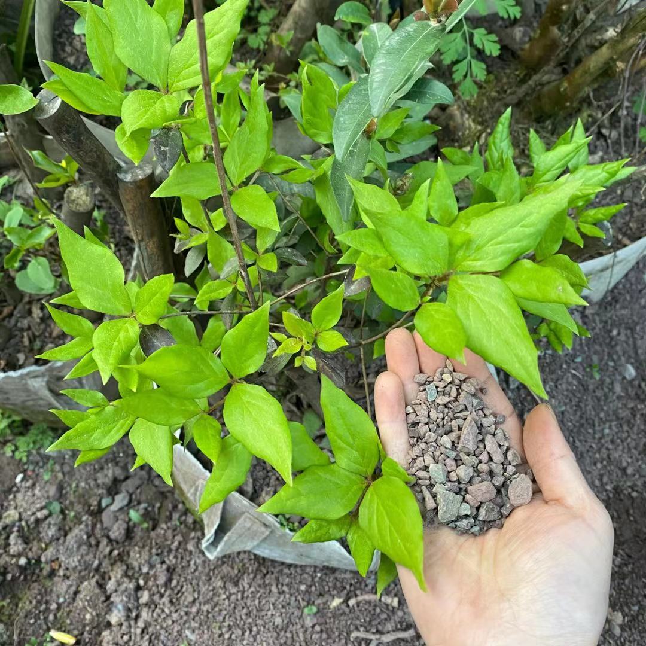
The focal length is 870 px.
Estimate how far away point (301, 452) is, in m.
0.321
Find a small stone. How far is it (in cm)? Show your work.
Location: (468, 436)
Edge pixels: (466, 452), (470, 414)
Size in the image = √((470 - 466)² + (452 - 414)²) = 38 px
Physical size ≈ 1.6 cm
Distance = focal length · physical size / size in the image = 870 · 1.6 / 38 = 36.6 cm
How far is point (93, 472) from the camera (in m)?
0.521
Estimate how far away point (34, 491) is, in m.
0.513
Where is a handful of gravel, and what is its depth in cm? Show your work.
Location: (462, 456)
Edge pixels: (433, 376), (488, 528)
Size in the image = √((488 - 433)² + (528 - 376)²) = 162 px
Physical size ≈ 6.7 cm
Distance = focal length · physical size / size in the image = 870 · 6.7 / 162 = 36.0 cm
